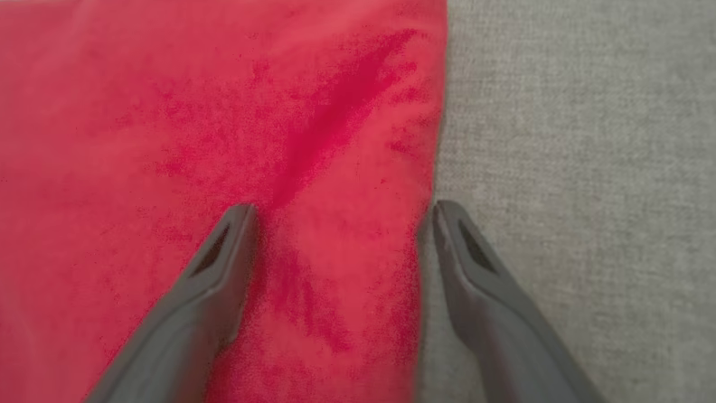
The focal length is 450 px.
**At what distance from the camera does the spot at 681,283 appear in cm? Reply in plain English.**
That's 8.7cm.

**At what distance from the camera does the spot at 464,162 appear in cm? Reply in plain English.**
That's 11.4cm.

**At what distance from the camera does the spot at 488,329 appear in cm? Reply in plain English.**
That's 7.6cm.

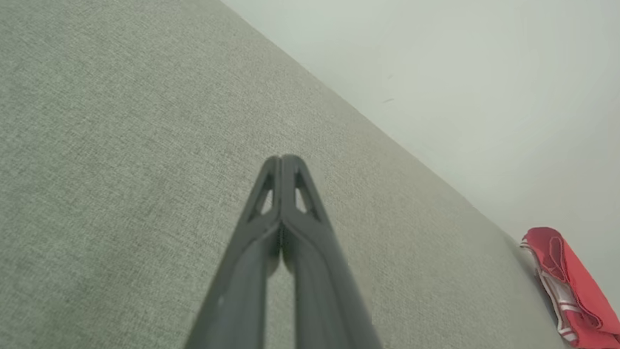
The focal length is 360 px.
**At what distance from the camera does the garment at 579,303 appear in cm? Reply in plain English.**
That's 50.3cm.

**At what distance from the camera does the spot at 462,297 appear in cm? Reply in plain English.**
That's 35.0cm.

**At what distance from the camera does the spot at 408,5 appear in cm? Reply in plain English.**
That's 58.9cm.

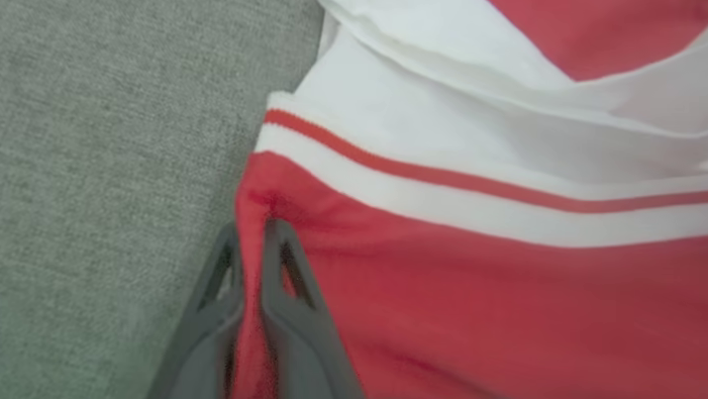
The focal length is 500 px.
**At what distance from the camera does the spot at 205,167 appear in cm? Reply in plain English.**
That's 11.7cm.

**At what distance from the camera does the spot at 359,81 appear in cm? Reply in plain English.**
That's 14.7cm.

**At what distance from the camera does the spot at 323,220 appear in cm? Reply in plain English.**
That's 11.6cm.

